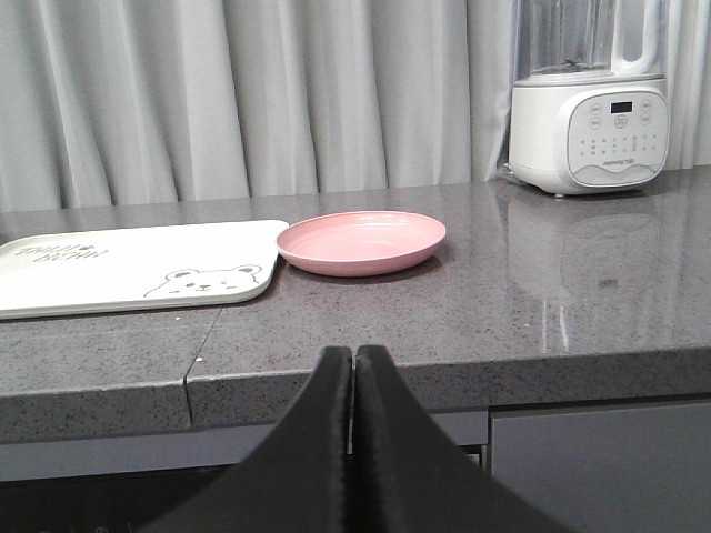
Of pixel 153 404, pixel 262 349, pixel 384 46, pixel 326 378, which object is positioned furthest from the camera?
pixel 384 46

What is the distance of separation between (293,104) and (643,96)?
0.541 m

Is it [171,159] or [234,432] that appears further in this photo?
[171,159]

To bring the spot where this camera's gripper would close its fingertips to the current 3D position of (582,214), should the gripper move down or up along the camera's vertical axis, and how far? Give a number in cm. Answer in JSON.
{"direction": "up", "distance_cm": 7.8}

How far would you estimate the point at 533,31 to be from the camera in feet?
3.022

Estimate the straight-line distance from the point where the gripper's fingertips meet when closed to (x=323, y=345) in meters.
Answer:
0.319

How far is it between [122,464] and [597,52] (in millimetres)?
847

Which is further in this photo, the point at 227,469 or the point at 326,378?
the point at 227,469

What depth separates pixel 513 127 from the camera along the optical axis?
3.001 feet

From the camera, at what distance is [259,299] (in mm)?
533

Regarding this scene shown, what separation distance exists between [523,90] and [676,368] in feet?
1.853

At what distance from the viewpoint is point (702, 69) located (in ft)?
3.100

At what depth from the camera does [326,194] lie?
990mm

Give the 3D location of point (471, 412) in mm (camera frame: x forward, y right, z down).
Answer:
(430, 92, 127)

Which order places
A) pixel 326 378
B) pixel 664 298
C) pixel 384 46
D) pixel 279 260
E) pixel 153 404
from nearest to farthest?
pixel 326 378 < pixel 153 404 < pixel 664 298 < pixel 279 260 < pixel 384 46

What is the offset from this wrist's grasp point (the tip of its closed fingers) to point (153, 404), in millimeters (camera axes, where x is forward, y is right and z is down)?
(283, -145, 82)

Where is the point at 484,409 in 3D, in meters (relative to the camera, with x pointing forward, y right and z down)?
(0.430, 0.102, 0.124)

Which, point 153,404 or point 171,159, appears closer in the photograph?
point 153,404

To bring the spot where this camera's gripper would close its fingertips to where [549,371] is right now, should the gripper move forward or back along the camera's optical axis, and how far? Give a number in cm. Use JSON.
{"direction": "forward", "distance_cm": 28.4}

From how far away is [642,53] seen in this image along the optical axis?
2.595 feet

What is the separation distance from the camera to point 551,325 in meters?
0.446

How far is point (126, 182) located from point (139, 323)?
596mm

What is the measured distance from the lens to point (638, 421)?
43.1cm

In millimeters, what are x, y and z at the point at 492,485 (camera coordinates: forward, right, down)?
(69, 17, 30)

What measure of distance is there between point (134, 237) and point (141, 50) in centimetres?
36.3

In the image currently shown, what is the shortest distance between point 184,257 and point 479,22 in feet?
2.095

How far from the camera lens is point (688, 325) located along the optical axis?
1.410 ft
